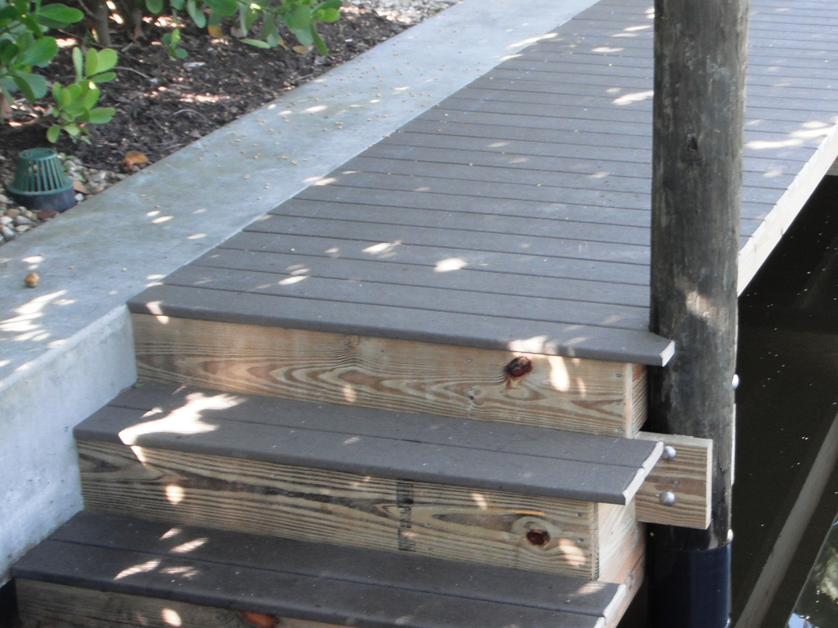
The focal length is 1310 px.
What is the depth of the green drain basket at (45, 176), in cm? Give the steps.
Edge pixels: (7, 186), (73, 186)
Physical span ≈ 22.4 cm
Span in the image = 73 − 7 = 66 px
Depth = focal length × physical span / span in the image = 1310 × 22.4 / 66 = 444.6 cm
